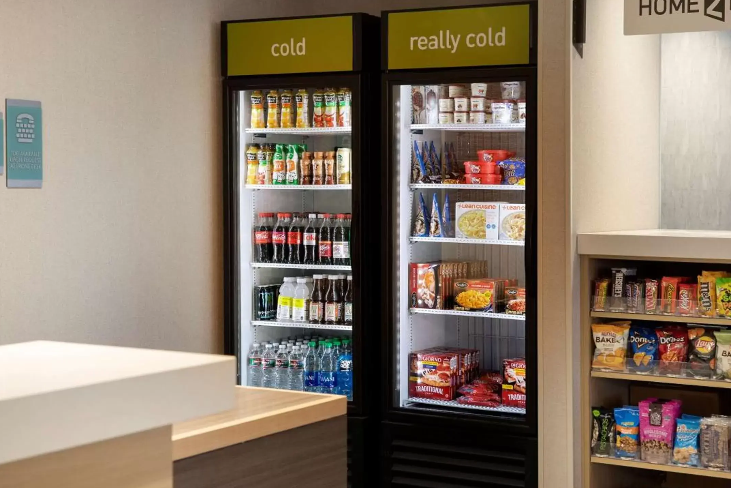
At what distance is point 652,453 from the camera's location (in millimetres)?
4619

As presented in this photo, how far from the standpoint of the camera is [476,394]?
5.29 metres

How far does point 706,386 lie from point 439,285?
1.31m

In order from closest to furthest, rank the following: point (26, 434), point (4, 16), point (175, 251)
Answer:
point (26, 434) → point (4, 16) → point (175, 251)

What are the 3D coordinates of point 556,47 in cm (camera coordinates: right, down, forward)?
(82, -85, 465)

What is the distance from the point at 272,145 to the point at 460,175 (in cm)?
102

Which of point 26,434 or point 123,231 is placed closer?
point 26,434

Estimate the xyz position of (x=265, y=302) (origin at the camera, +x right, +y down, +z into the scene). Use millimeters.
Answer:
(-521, 305, 5639)

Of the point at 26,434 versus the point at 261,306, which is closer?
the point at 26,434

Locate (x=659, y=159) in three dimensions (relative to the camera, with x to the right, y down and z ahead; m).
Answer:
(1.52, -0.44, 5.60)

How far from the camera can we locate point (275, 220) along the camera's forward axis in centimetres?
563

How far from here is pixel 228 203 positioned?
18.0 ft

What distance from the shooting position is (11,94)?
4.42m

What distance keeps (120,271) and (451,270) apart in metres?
1.58

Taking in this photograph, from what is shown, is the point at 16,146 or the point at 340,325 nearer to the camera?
the point at 16,146

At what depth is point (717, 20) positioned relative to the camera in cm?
420

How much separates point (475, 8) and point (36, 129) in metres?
2.01

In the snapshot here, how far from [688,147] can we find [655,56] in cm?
273

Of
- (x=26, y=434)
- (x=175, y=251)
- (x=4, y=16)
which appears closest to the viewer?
(x=26, y=434)

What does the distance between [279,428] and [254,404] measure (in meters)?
0.15

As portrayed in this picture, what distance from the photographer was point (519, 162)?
504 cm

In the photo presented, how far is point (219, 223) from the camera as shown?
18.4 ft

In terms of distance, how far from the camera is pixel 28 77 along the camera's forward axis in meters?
4.50
